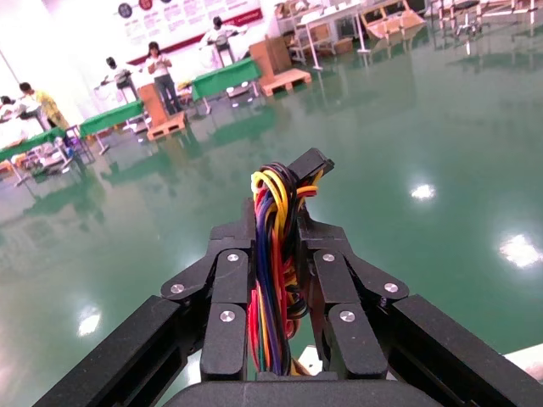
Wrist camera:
From the camera, the point at (144, 41) is more distant than the point at (228, 204) by 3.67 meters.
The distance from the camera to the point at (81, 275) is 2.53 meters.
In this photo, of the point at (390, 218) and the point at (47, 276), the one closer to the camera is the point at (390, 218).
The point at (510, 173) has a depth from the camera of 2.20 meters.
In this image, the depth of the point at (466, 177) is roughly 2.28 meters.
